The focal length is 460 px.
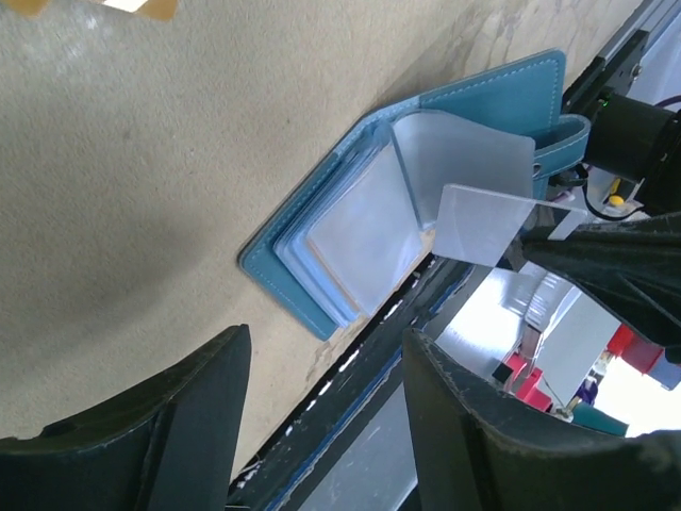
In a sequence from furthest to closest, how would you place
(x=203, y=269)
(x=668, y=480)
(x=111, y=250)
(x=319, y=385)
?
(x=319, y=385)
(x=203, y=269)
(x=111, y=250)
(x=668, y=480)

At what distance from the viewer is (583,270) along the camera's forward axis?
0.20 m

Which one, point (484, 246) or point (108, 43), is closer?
point (108, 43)

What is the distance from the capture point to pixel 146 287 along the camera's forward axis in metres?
0.15

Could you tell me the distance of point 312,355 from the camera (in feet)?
0.86

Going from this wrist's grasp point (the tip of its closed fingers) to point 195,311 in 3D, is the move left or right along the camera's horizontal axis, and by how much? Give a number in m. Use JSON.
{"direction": "left", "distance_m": 0.049}

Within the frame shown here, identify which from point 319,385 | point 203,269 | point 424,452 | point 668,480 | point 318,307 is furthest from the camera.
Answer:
point 319,385

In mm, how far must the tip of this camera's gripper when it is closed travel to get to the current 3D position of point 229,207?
54

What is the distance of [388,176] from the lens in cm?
19.7

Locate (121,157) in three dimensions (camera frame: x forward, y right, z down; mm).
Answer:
(121, -57, -26)

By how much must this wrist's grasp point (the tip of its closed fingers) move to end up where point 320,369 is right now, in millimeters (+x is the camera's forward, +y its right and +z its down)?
(132, -7, 45)

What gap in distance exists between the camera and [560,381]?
239.4 centimetres

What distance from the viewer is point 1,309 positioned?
0.12m

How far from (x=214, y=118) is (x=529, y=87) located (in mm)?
124

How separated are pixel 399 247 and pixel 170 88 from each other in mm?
146

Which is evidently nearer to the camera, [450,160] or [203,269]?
[203,269]

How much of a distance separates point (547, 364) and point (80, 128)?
8.763 ft

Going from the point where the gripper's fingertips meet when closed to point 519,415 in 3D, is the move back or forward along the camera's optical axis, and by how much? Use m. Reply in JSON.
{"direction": "back", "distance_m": 0.071}

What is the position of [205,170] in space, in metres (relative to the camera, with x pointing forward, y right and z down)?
(0.143, -0.042, -0.026)

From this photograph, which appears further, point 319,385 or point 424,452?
point 319,385

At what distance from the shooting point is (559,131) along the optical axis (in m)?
0.20

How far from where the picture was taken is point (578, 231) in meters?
0.19

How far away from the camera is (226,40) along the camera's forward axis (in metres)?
0.13

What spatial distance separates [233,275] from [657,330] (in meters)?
0.19

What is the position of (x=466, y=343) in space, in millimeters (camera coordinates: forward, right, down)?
(516, 144, 100)

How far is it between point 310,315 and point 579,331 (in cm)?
264.1

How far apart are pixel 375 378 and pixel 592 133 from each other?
0.895 ft
